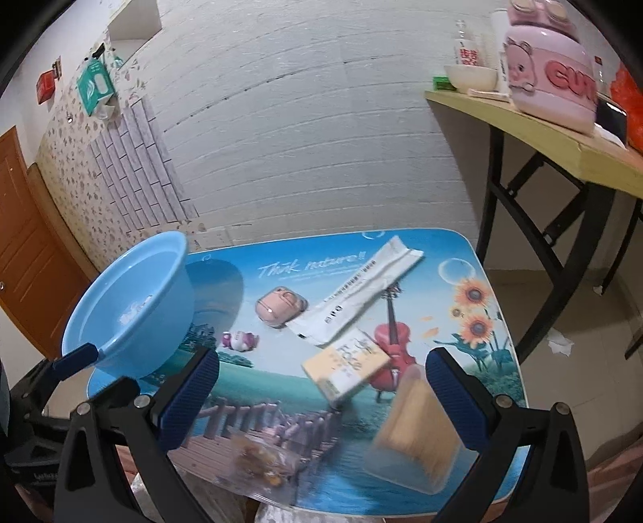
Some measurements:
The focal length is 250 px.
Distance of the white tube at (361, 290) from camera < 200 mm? no
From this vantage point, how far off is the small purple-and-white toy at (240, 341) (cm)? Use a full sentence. Seen from the camera, the small purple-and-white toy at (240, 341) lies at a depth of 24 cm.
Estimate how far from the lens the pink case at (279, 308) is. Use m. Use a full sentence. Relative to the camera, the pink case at (279, 308) sits at a depth of 0.26 m.
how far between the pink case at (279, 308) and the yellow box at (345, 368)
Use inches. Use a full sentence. Taking depth into account, the pink case at (279, 308) and the yellow box at (345, 368) are 4 in apart.
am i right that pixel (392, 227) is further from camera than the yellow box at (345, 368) yes
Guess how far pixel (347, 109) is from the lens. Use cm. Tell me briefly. Along the camera's viewing axis, pixel (347, 109) is 57 cm out.
